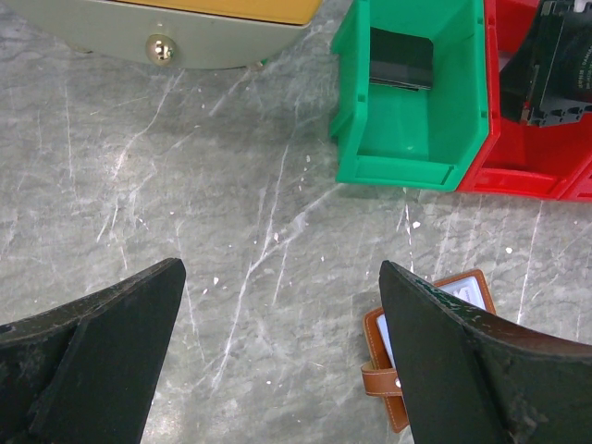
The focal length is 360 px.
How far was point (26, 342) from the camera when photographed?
0.221 feet

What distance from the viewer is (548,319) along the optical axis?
0.387 m

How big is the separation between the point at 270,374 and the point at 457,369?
0.864ft

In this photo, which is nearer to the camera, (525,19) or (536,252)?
(525,19)

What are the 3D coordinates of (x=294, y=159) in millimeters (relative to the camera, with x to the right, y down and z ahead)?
(-1, -63, 352)

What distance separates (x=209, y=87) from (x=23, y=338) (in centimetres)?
31.6

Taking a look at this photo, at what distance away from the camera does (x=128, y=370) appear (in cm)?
10.7

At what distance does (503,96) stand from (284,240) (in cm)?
25.7

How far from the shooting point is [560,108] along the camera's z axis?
0.980ft

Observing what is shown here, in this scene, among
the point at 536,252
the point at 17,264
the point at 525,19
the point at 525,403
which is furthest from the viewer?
the point at 536,252

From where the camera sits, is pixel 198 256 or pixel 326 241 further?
pixel 326 241

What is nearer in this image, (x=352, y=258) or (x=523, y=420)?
(x=523, y=420)

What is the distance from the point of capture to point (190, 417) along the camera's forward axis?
0.306m

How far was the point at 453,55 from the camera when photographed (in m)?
0.344

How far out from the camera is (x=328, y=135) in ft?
1.186

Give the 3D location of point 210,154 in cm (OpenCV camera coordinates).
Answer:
(-7.9, -6.4, 33.6)

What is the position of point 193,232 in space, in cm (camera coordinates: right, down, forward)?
(-9.1, 0.7, 32.5)

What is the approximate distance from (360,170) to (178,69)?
0.643ft

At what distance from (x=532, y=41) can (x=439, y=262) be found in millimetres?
211

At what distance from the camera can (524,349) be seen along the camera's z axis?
0.220 feet

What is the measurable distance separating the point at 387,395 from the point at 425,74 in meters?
0.310

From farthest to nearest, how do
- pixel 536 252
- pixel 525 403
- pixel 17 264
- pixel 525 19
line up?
pixel 536 252 → pixel 525 19 → pixel 17 264 → pixel 525 403

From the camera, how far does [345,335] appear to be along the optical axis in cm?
34.1
